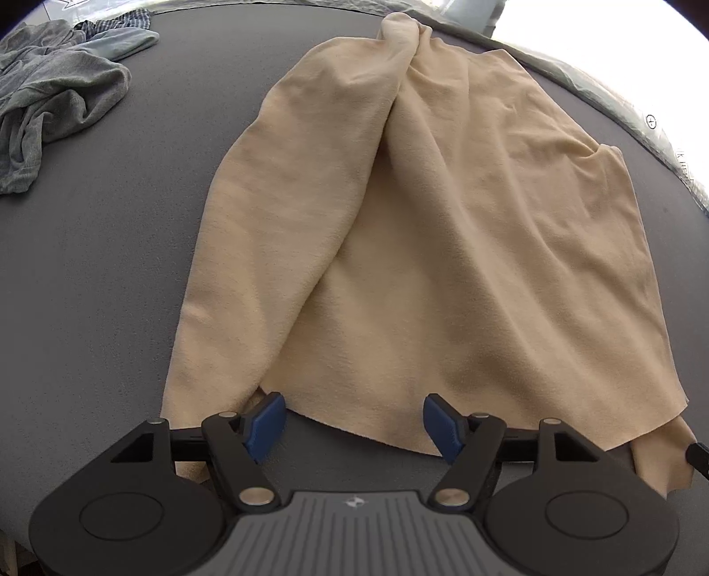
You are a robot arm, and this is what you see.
how much farther the point at 605,192 is than the grey tabletop @ 111,266 (millimetres): 73
viewer distance to the point at 454,73 (millimetres): 269
distance from camera to the point at 621,233 (millimetres): 236
the point at 595,154-the point at 394,321 closer to camera: point at 394,321
